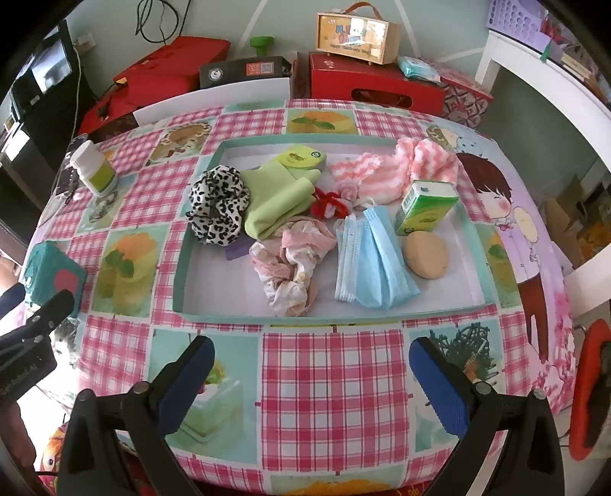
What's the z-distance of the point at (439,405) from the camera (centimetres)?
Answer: It's about 6.8 centimetres away.
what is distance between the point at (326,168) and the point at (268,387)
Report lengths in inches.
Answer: Close to 9.8 inches.
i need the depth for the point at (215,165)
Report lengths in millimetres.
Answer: It's about 253 millimetres away.
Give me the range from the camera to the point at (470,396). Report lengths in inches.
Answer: Looks like 2.2 inches.
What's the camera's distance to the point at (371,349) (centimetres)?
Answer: Its depth is about 18.6 centimetres.
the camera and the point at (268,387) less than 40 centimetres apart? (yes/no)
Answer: yes
